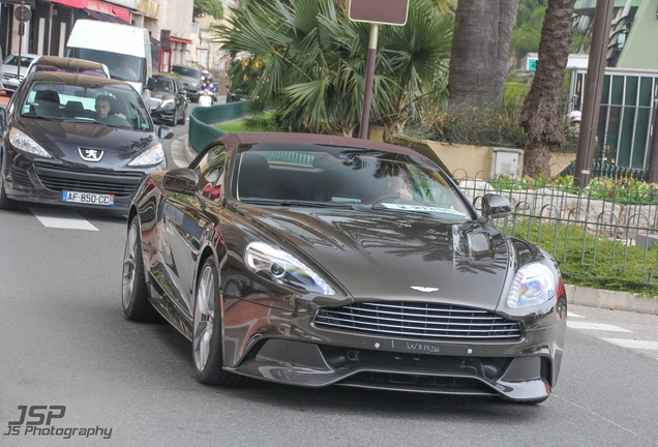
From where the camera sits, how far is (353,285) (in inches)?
224

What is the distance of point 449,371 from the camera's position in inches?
227

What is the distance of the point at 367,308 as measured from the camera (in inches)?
222

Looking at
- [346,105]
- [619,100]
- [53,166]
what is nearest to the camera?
[53,166]

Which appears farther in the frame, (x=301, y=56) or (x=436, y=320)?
(x=301, y=56)

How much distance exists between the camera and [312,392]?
20.4ft

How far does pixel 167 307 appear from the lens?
723 centimetres

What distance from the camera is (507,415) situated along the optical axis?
20.3 feet

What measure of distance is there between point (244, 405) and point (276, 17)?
17723 mm

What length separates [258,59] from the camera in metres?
23.2

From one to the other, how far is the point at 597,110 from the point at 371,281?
497 inches

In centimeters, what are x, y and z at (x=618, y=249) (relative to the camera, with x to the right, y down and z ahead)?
(305, 28, 1270)

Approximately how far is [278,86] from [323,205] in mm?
15750

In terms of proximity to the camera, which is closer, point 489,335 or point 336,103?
point 489,335

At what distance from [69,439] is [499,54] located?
2034cm

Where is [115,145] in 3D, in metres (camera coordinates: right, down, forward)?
(-2.49, -0.91, 14.05)

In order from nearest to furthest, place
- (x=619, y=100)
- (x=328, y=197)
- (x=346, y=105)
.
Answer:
1. (x=328, y=197)
2. (x=346, y=105)
3. (x=619, y=100)

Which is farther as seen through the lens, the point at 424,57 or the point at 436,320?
the point at 424,57

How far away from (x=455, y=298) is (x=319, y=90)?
15690 mm

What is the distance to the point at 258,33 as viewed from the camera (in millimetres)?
22531

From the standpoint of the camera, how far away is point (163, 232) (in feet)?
24.6

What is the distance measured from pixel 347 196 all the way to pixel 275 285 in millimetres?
1531

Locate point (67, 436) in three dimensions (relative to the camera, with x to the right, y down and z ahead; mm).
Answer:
(-1104, 898, 5086)
